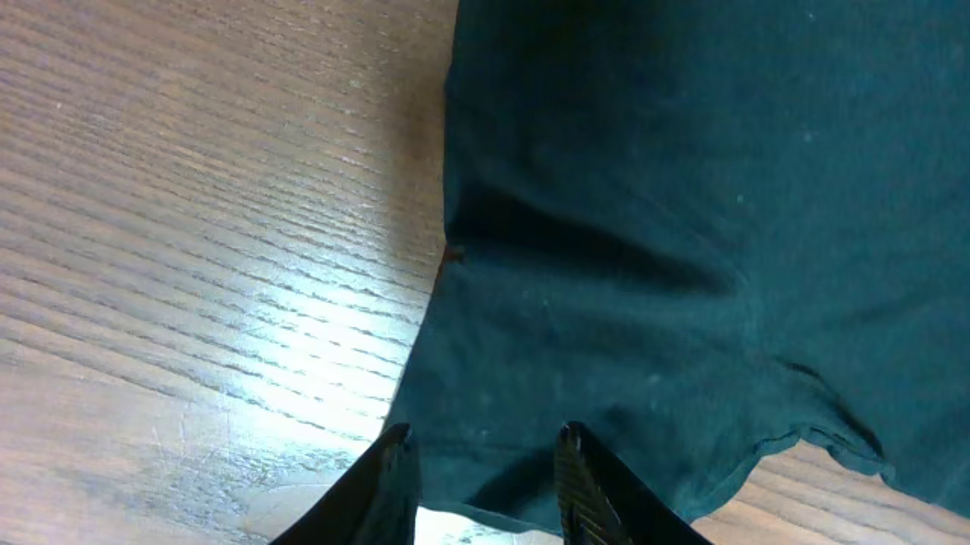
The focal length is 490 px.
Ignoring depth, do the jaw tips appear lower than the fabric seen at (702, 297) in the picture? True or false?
true
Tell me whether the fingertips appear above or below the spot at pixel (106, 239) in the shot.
below
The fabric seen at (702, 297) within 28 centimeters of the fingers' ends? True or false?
true
